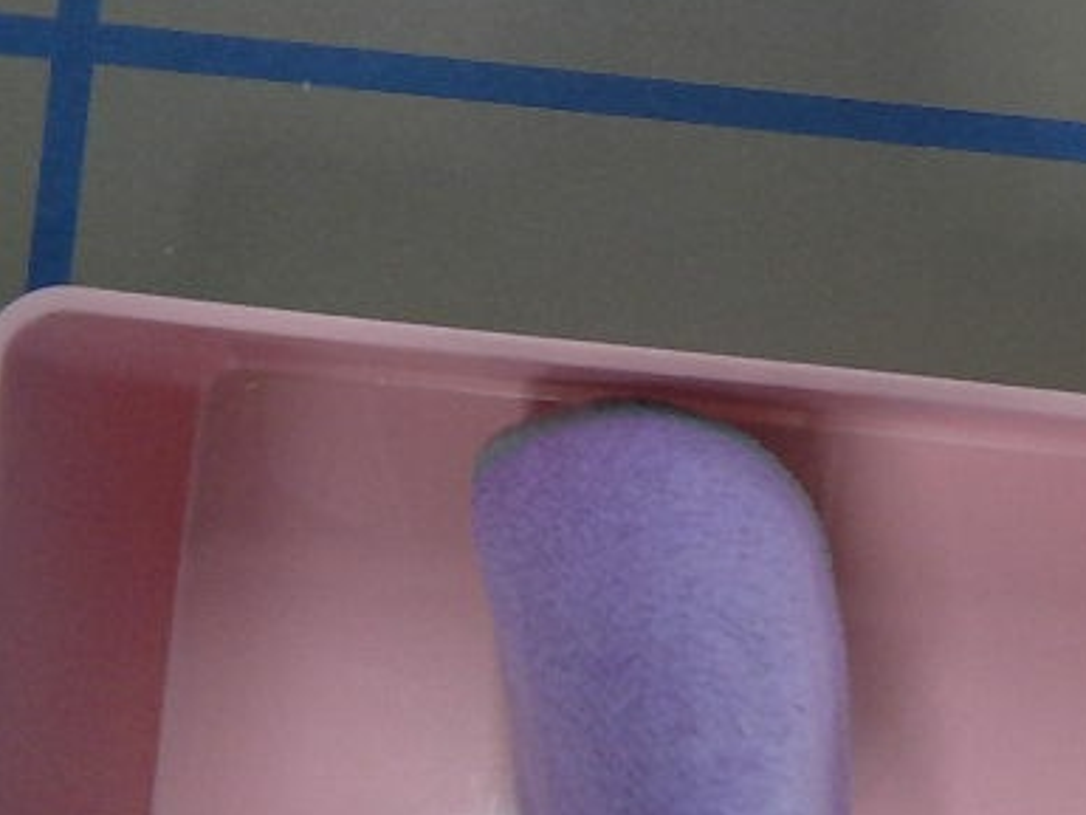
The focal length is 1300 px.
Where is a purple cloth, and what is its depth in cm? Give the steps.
Pixel: (650, 545)
Edges: (515, 740), (844, 686)
Apparent size = √((844 − 515)² + (740 − 686)²) = 333 px
Real size ≈ 6.0 cm
Depth = focal length × real size / apparent size = 1300 × 6.0 / 333 = 23.4 cm
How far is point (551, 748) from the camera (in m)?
0.230
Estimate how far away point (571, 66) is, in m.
0.322
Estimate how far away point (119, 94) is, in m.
0.315
